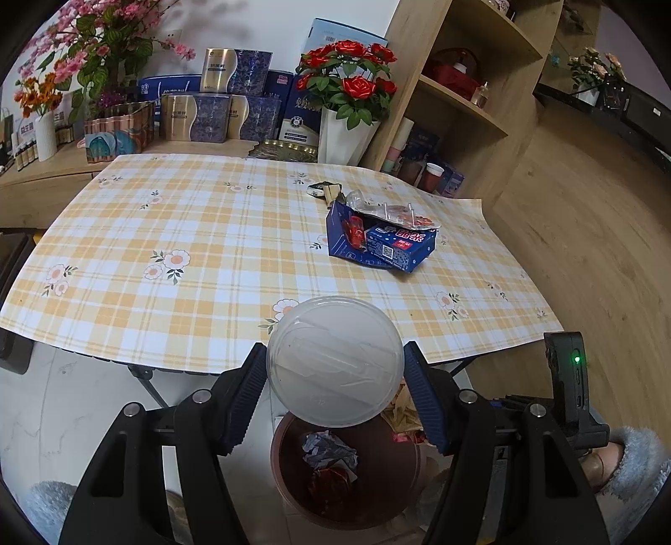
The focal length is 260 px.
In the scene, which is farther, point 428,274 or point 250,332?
point 428,274

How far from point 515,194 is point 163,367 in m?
1.105

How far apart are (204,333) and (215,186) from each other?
1.092 ft

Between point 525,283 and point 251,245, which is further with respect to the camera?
point 525,283

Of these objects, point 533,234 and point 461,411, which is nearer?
point 461,411

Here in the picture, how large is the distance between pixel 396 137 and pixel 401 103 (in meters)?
0.125

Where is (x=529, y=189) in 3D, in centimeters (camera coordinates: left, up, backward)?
(-71.4, 32.5, -70.0)

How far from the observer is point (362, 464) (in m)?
0.508

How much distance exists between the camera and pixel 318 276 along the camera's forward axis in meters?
0.366

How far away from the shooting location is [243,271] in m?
0.330

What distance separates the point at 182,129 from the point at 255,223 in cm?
58.5

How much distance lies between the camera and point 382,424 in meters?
0.457

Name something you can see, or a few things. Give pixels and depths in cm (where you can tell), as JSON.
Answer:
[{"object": "small packet", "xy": [318, 189], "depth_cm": 51.6}, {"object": "torn blue carton", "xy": [377, 243], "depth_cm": 39.0}, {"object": "checked tablecloth", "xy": [188, 252], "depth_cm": 32.3}, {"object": "brown trash bin", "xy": [285, 482], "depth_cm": 28.0}, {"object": "wooden shelf", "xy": [461, 105]}, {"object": "clear round plastic lid", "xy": [335, 361]}]

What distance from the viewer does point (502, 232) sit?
830 mm

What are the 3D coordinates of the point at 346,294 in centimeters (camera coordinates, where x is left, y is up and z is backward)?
(-1.8, -2.2, -35.8)

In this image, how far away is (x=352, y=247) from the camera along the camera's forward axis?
397 mm

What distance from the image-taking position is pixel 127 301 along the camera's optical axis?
237mm

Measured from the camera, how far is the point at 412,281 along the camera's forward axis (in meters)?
0.427
